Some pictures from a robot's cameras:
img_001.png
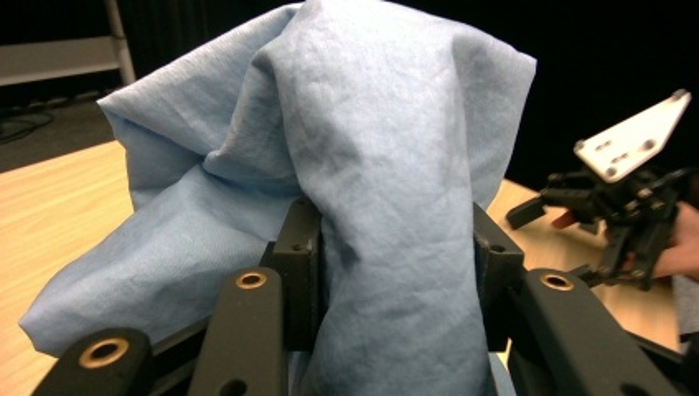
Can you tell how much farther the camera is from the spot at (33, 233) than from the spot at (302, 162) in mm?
220 millimeters.
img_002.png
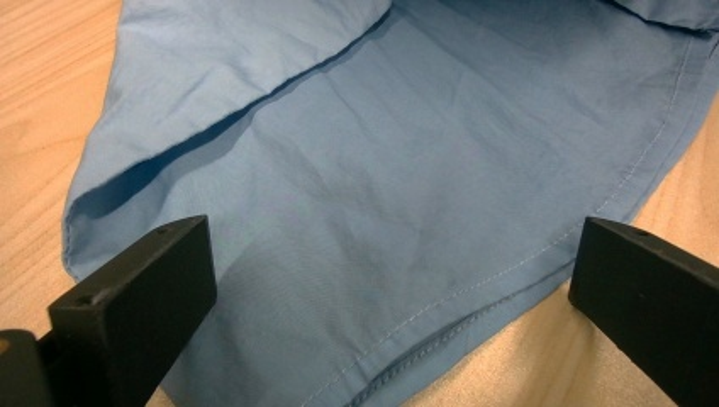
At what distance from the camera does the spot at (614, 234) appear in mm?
72 millimeters.
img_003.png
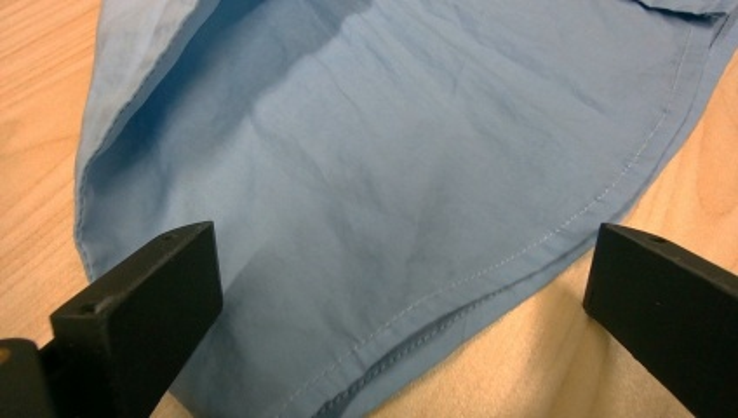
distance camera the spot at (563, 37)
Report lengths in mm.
139 millimeters.
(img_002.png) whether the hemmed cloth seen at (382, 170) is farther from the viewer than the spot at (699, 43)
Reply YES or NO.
NO.
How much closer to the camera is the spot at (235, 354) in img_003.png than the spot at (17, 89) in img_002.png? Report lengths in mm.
40 millimeters.
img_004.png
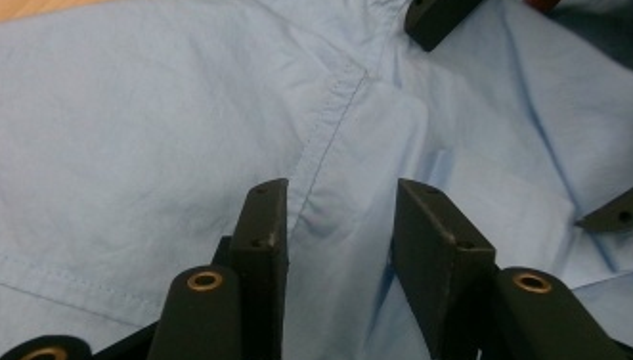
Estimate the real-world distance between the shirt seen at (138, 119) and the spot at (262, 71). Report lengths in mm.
40 millimeters.
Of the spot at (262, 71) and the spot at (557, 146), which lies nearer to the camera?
The spot at (262, 71).
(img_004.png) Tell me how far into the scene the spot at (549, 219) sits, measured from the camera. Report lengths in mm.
110 millimeters.
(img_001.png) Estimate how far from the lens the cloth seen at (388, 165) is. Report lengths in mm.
75 millimeters.
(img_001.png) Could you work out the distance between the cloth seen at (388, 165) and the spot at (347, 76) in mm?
23 millimeters.
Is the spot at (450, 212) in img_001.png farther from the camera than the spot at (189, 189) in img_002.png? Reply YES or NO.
NO.
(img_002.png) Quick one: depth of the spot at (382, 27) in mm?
142 millimeters.
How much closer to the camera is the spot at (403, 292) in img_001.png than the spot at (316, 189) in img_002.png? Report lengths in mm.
38 millimeters.
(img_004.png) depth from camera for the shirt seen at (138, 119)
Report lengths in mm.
101 millimeters.
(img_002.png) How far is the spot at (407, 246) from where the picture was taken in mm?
99 millimeters.
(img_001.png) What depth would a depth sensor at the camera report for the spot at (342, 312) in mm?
73 millimeters.
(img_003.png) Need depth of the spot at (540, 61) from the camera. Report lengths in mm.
133 millimeters.
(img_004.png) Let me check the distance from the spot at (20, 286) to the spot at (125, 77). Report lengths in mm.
66 millimeters.
